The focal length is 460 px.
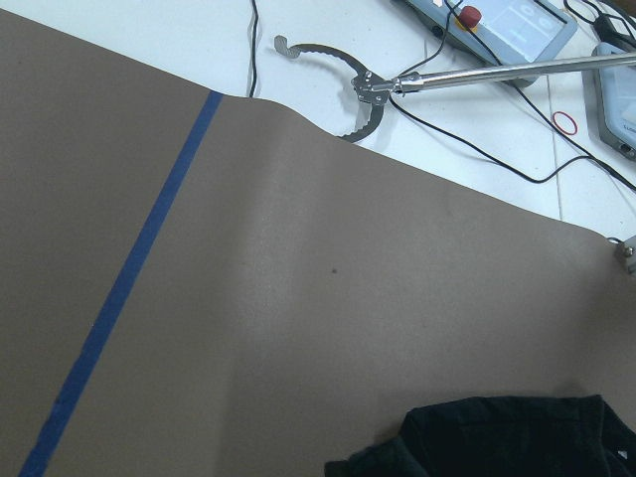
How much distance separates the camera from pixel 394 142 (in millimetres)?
544

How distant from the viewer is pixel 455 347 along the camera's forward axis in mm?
313

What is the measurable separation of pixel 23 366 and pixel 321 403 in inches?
6.26

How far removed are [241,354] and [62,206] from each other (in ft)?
0.463

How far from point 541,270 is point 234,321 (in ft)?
0.810

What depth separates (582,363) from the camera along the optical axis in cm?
33.8

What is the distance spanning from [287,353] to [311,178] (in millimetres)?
133

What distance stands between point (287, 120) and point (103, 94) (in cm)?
13.3

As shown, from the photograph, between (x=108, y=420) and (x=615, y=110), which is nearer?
(x=108, y=420)

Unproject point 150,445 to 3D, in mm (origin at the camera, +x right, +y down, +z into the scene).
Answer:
(-85, 104, 234)

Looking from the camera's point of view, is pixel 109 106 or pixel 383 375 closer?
pixel 383 375

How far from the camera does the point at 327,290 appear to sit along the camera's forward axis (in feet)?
1.000

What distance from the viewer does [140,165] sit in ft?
1.011

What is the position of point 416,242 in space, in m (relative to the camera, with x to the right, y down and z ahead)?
(0.073, 0.001, 0.345)

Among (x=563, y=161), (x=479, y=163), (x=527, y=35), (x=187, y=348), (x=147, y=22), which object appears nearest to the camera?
(x=187, y=348)

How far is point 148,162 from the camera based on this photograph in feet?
1.021

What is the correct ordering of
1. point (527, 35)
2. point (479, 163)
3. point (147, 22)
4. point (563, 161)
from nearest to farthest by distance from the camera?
point (147, 22) < point (479, 163) < point (563, 161) < point (527, 35)

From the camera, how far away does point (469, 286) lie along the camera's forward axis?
1.118 feet

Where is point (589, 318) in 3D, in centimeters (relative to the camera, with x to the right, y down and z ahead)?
(21.2, 6.0, 36.0)

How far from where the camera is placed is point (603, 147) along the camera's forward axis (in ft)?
2.166

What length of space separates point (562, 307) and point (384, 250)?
150 mm

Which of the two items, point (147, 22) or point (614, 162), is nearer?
point (147, 22)

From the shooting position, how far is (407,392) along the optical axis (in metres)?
0.289
